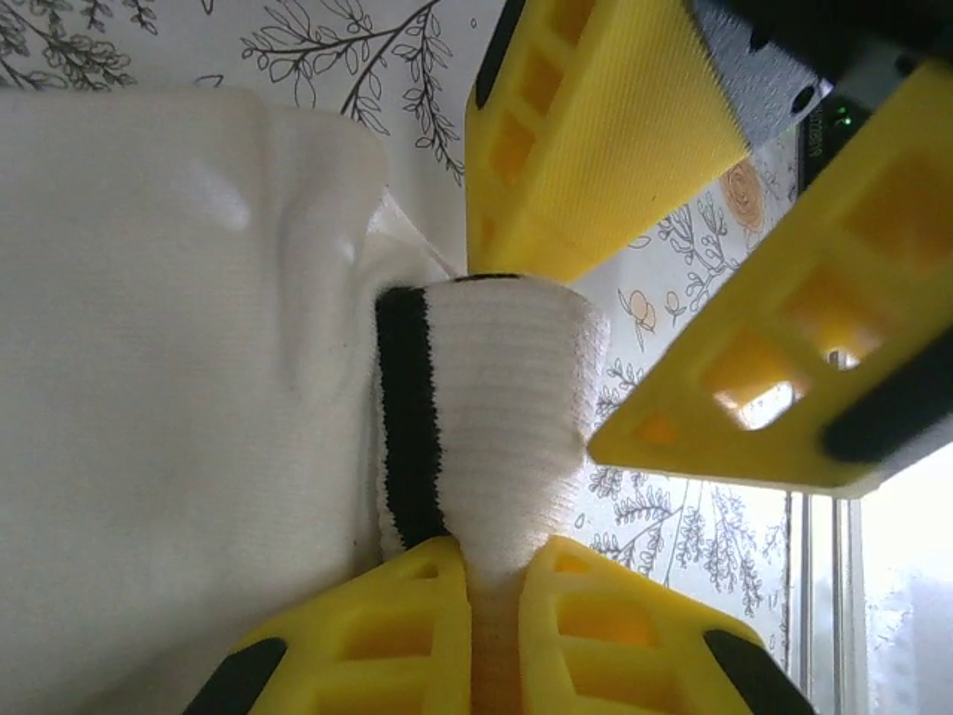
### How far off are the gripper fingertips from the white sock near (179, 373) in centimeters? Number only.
5.6

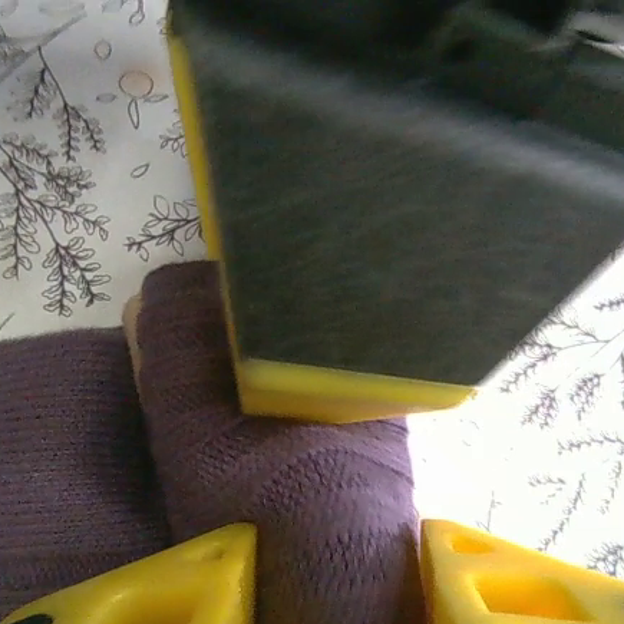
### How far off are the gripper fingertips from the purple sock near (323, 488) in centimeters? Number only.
1.3

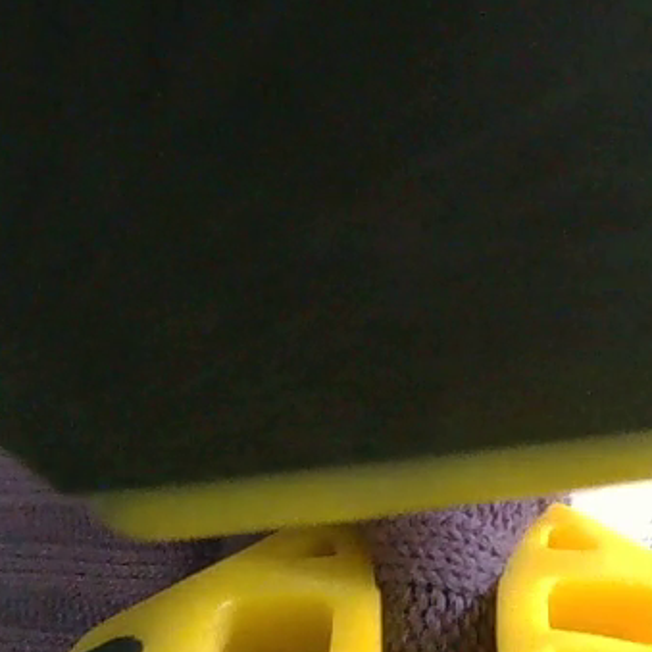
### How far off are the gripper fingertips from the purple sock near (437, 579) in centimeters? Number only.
2.1

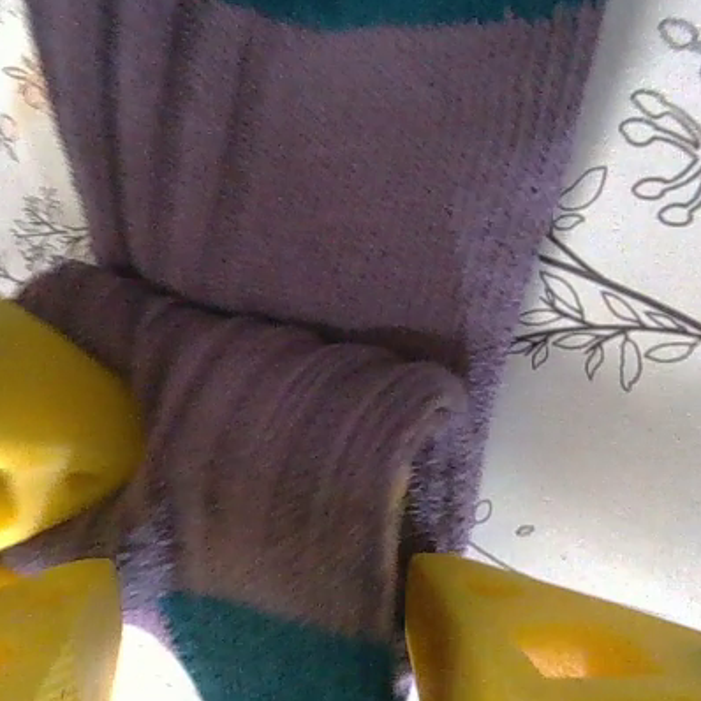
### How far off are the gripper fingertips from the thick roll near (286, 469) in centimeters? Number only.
1.7

